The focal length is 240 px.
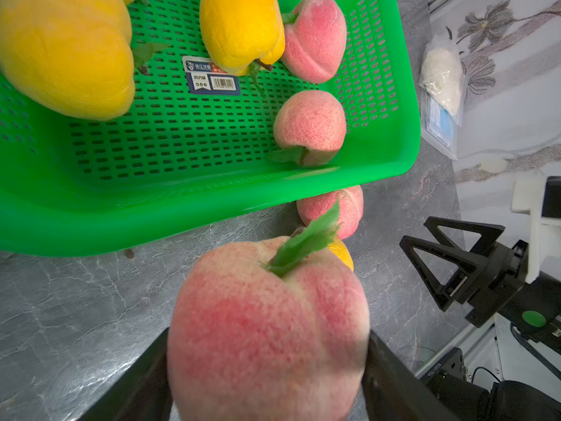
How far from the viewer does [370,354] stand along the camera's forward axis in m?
0.084

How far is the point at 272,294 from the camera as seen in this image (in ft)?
0.243

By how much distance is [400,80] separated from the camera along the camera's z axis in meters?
0.273

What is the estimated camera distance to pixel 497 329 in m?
0.618

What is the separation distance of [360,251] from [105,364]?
30.9 centimetres

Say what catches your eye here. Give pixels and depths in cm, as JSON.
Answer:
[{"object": "green basket", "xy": [181, 215], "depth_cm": 11.7}, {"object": "pink peach", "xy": [263, 328], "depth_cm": 6.9}]

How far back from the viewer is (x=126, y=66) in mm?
138

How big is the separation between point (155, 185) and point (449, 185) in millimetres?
611

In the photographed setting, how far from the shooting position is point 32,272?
14.6cm

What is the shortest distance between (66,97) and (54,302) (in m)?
0.126

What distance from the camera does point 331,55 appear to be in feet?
0.833

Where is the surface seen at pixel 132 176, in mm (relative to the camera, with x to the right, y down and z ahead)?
(-120, -26, 182)

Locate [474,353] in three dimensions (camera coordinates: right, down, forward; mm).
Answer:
(413, 287, 531)

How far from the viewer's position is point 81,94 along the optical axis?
5.08 inches

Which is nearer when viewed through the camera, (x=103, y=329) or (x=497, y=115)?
(x=103, y=329)

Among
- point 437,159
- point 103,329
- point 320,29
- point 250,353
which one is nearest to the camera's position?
point 250,353

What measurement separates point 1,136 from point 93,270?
0.309ft

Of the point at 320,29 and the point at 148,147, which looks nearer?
the point at 148,147
